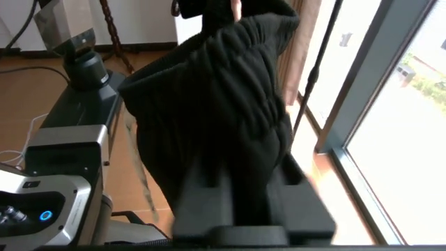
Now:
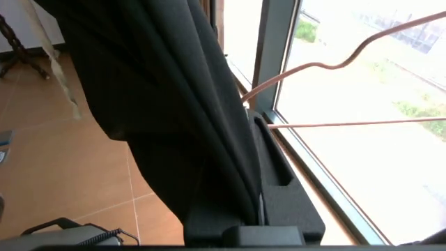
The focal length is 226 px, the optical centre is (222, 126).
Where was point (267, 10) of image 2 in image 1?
[367, 51]
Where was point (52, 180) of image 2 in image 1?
[123, 168]
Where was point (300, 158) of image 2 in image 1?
[367, 211]
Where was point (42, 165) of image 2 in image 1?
[117, 153]
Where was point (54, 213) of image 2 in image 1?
[120, 200]
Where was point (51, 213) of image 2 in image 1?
[117, 199]
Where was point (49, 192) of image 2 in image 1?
[119, 179]
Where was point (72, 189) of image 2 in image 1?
[137, 182]
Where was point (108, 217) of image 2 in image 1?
[164, 218]
